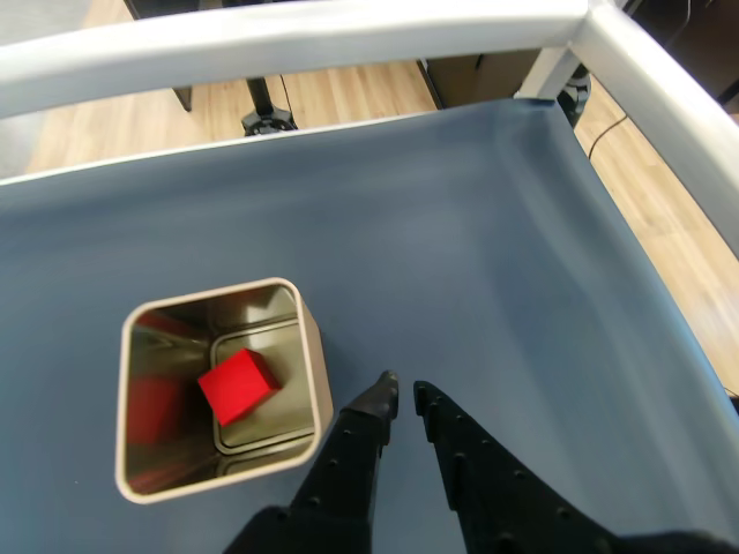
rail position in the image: [289, 35]
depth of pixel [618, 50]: 20.0 cm.
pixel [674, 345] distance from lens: 19.9 cm.
